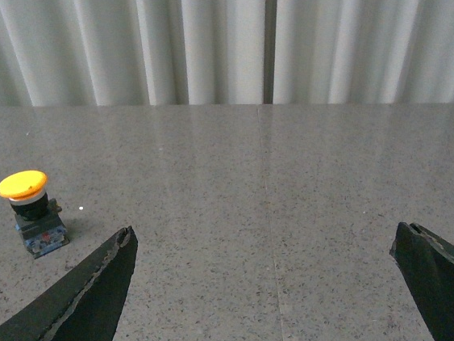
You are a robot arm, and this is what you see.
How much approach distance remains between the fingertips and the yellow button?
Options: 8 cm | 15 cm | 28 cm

15 cm

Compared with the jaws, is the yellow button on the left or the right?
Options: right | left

left

